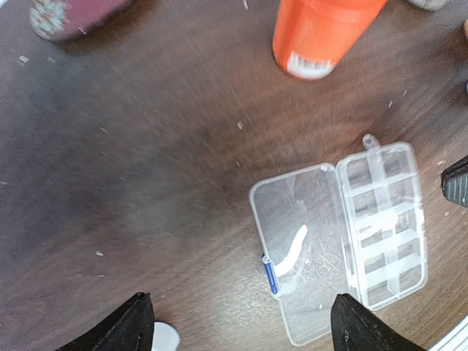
From the gripper's fingertips, what is the position of the bottle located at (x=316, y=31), in cm? Axes: x right, y down, z forward.
Answer: (3.9, -13.4, 1.7)
